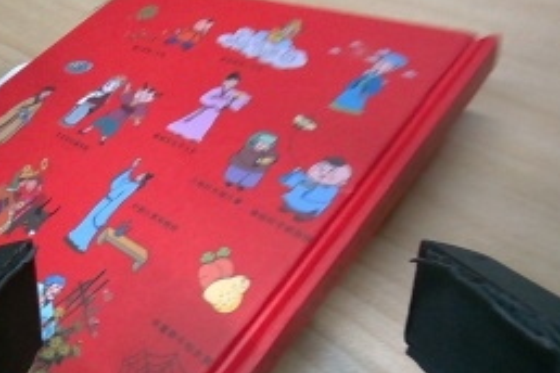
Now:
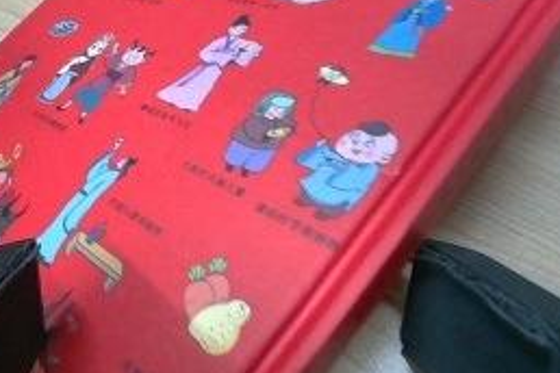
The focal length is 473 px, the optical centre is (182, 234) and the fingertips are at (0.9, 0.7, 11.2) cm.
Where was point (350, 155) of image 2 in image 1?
[317, 178]
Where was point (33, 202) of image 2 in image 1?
[64, 204]
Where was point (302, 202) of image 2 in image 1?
[284, 210]
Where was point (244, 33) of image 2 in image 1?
[235, 86]
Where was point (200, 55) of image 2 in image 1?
[201, 99]
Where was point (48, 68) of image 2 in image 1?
[67, 98]
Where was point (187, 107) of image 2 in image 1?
[193, 138]
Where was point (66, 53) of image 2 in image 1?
[82, 87]
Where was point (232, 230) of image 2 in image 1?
[232, 227]
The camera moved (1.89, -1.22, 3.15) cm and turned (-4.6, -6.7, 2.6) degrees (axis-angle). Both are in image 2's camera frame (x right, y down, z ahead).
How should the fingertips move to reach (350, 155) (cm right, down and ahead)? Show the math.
Same point in image 1: (317, 178)
Lens distortion: small
Without the rotation = (317, 178) rotated by (4.6, 6.7, -2.6) degrees = (378, 128)
Parallax in x = 378 - 350 = 28 px
Pixels from centre = 378 - 182 = 196 px
Depth = (focal length * move right - pixels from centre * move ahead) / parallax = (473 * 1.89 - 196 * 3.15) / 28 = (893.97 - 617.4) / 28 = 276.57 / 28 = 9.9 cm
Right of the camera = (x - centre x) * depth / focal length = (350 - 182) * 9.9 / 473 = 3.5 cm
Down from the camera = (y - centre y) * depth / focal length = (155 - 234) * 9.9 / 473 = -1.7 cm
Offset = (right, down, depth) - fingertips = (3.5, -1.7, 9.9) - (0.9, 0.7, 11.2) = (2.6, -2.4, -1.3) cm
Between the fingers? no
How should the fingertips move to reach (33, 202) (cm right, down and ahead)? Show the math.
Same point in image 1: (64, 204)
Lens distortion: small
Without the rotation = (64, 204) rotated by (4.6, 6.7, -2.6) degrees = (119, 171)
Parallax in x = 119 - 33 = 86 px
Pixels from centre = 119 - 182 = -63 px
Depth = (focal length * move right - pixels from centre * move ahead) / parallax = (473 * 1.89 - (-63) * 3.15) / 86 = (893.97 - (-198.45)) / 86 = 1092.42 / 86 = 12.7 cm
Right of the camera = (x - centre x) * depth / focal length = (33 - 182) * 12.7 / 473 = -4.0 cm
Down from the camera = (y - centre y) * depth / focal length = (202 - 234) * 12.7 / 473 = -0.9 cm
Offset = (right, down, depth) - fingertips = (-4.0, -0.9, 12.7) - (0.9, 0.7, 11.2) = (-4.9, -1.6, 1.5) cm
Between the fingers? no
